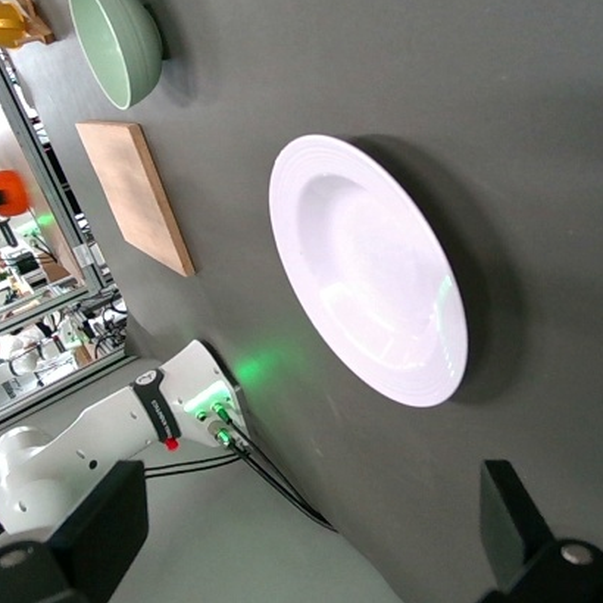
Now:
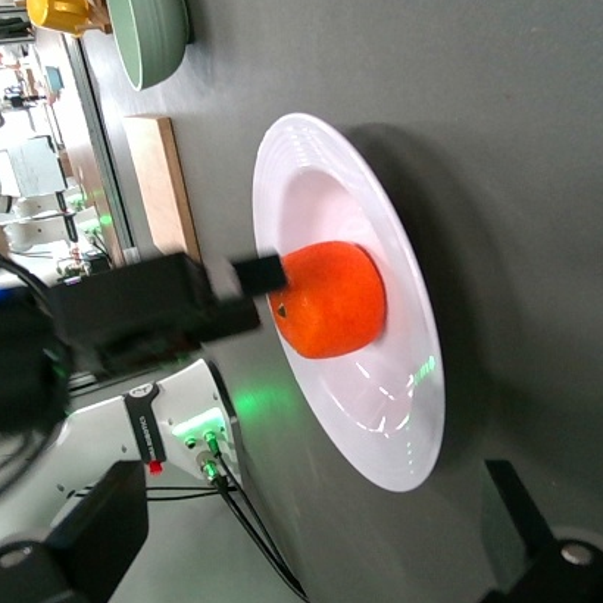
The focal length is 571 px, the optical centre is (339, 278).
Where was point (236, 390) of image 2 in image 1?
[236, 361]
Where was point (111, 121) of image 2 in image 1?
[50, 125]
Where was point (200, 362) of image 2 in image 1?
[195, 342]
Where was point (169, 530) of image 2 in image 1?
[194, 496]
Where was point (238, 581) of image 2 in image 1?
[269, 525]
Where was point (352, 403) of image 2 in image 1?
[378, 347]
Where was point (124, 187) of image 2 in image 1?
[75, 188]
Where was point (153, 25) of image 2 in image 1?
[136, 51]
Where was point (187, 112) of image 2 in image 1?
[163, 119]
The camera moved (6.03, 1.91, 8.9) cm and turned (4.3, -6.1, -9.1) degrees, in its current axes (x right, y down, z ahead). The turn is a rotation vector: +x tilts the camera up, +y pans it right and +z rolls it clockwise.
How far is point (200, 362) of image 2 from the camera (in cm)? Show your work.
Match in image 1: (195, 342)
Lens distortion: small
Corrected for the turn = (195, 342) rotated by (-4.3, 6.1, 9.1) degrees = (245, 365)
Shift in x = 245 - 200 = 45 px
Pixels from centre = 245 - 339 = -94 px
Depth = (focal length * move right - pixels from centre * move ahead) / shift = (571 * 6.03 - (-94) * 8.9) / 45 = (3443.13 - (-836.6)) / 45 = 4279.73 / 45 = 95.1 cm
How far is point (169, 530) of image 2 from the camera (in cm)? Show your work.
Match in image 1: (194, 496)
Lens distortion: small
Corrected for the turn = (194, 496) rotated by (-4.3, 6.1, 9.1) degrees = (218, 519)
Shift in x = 218 - 169 = 49 px
Pixels from centre = 218 - 339 = -121 px
Depth = (focal length * move right - pixels from centre * move ahead) / shift = (571 * 6.03 - (-121) * 8.9) / 49 = (3443.13 - (-1076.9)) / 49 = 4520.03 / 49 = 92.2 cm
